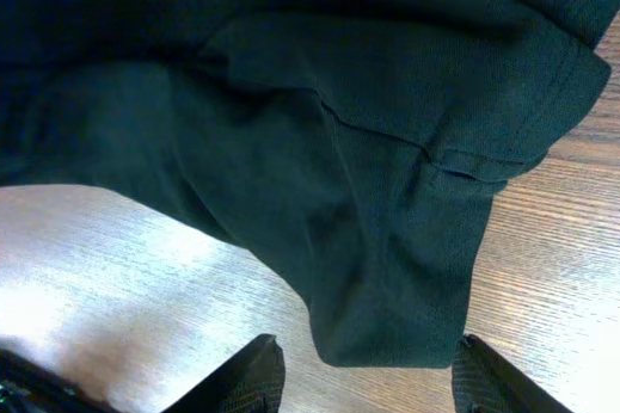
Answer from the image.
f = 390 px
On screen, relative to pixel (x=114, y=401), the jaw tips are higher.
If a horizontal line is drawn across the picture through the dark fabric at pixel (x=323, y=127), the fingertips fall below it.
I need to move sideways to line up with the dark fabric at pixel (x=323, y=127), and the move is 2.3 centimeters to the left.
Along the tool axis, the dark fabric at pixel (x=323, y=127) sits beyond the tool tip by 13.0 centimeters.
